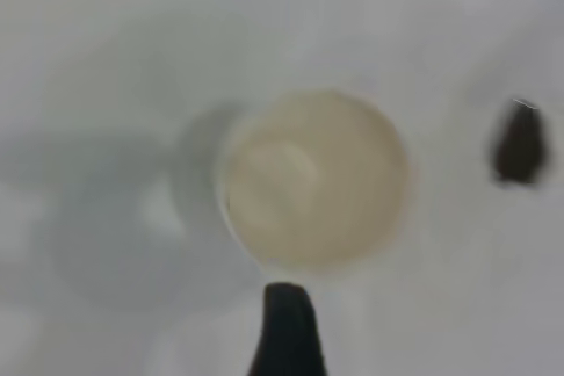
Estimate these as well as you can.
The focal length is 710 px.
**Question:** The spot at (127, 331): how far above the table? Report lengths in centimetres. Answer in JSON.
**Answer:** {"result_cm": 0.0}

